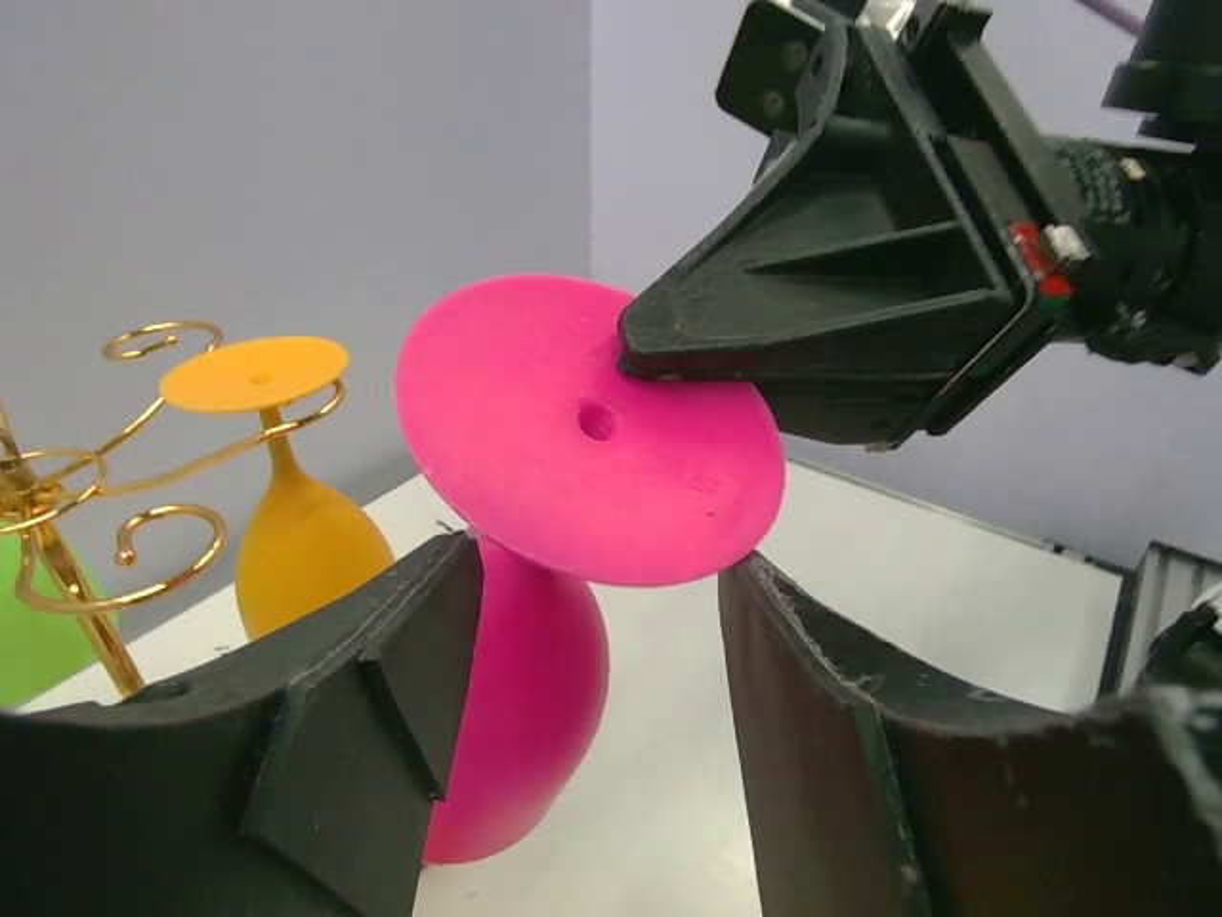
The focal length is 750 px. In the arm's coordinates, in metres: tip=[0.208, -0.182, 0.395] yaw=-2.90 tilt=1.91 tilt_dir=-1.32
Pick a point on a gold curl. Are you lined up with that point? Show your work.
Gold curl: pixel (62, 606)
Going straight down, the gripper lands at: (596, 547)
Error right in the image ≈ -0.171 m
Error up in the image ≈ 0.054 m, after correcting for the viewing angle (in raw pixels, the point is below the landing spot)
Image right, in the arm's axes = (cos(yaw), sin(yaw)) = (cos(-2.90), sin(-2.90)) = (-0.971, -0.239)
Image up, in the arm's axes = (-sin(yaw), cos(yaw)) = (0.239, -0.971)
Move = error right × image right + error up × image up = -0.171 × (-0.971, -0.239) + 0.054 × (0.239, -0.971) = (0.179, -0.012) m
Target = tip + move = (0.208, -0.182) + (0.179, -0.012) = (0.387, -0.194) m
Length of the move = √(0.179² + (-0.012)²) = 0.179 m
Lined up (within 0.02 m)? 0.179 ≥ 0.02, so no
